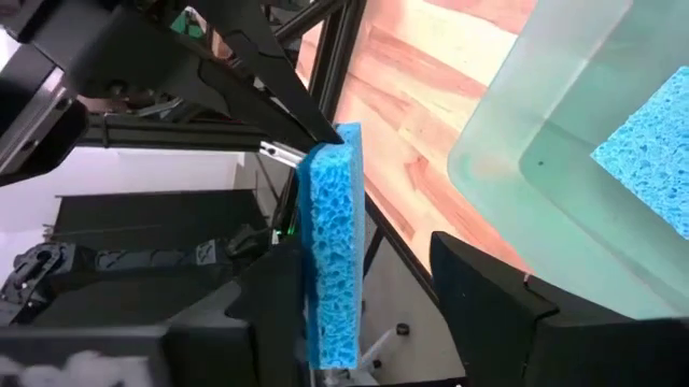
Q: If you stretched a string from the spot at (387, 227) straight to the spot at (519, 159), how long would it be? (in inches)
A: The vector from the spot at (387, 227) to the spot at (519, 159) has a length of 7.5 in.
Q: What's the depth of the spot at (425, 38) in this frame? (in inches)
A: The distance from the camera to the spot at (425, 38) is 14.2 in.
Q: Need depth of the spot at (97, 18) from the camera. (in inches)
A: The spot at (97, 18) lies at roughly 3.8 in from the camera.
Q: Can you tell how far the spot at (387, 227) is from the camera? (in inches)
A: The picture puts the spot at (387, 227) at a depth of 16.9 in.
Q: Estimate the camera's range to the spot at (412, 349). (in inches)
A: Seen from the camera, the spot at (412, 349) lies at a depth of 65.8 in.
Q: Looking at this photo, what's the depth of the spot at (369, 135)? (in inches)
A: In camera coordinates, the spot at (369, 135) has a depth of 17.9 in.
